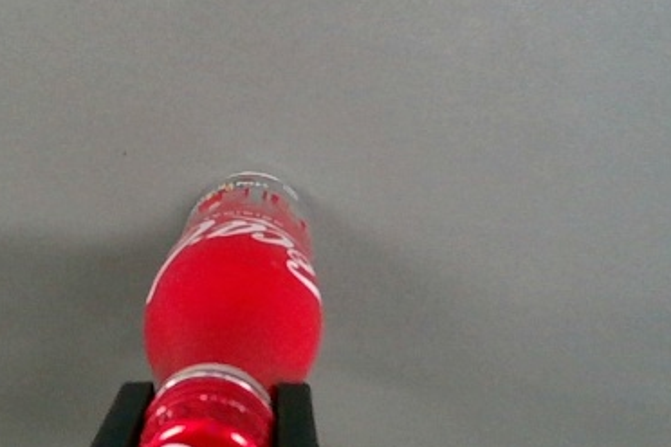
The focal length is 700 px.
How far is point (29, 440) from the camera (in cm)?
32.4
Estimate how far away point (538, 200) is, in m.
0.299
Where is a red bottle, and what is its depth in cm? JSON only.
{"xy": [233, 318], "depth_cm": 17.3}
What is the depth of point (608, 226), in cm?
30.0
